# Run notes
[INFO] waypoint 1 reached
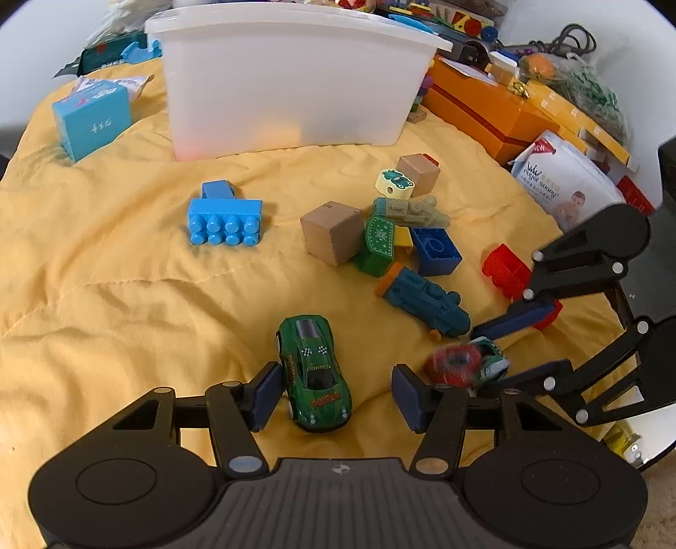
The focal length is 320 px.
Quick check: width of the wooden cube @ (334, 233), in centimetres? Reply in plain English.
To grasp the wooden cube @ (334, 233), the gripper must open about 4.3cm.
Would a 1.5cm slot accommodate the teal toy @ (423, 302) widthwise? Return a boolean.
False
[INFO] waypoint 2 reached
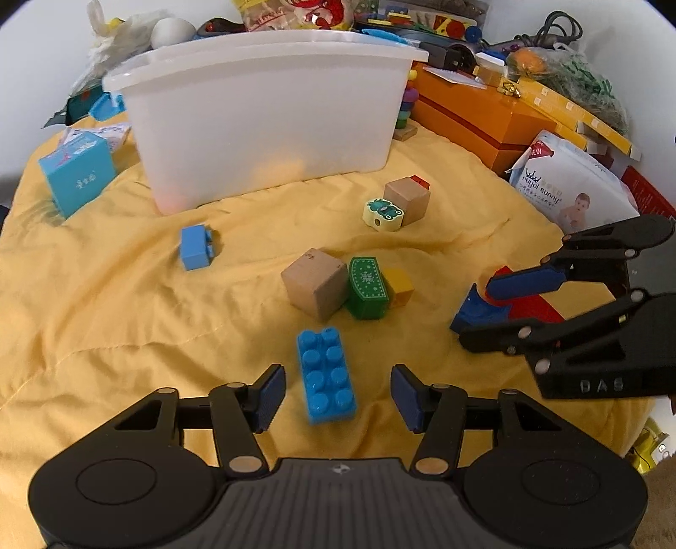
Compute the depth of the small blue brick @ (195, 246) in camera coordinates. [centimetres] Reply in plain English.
The small blue brick @ (195, 246) is at a depth of 21.1cm.
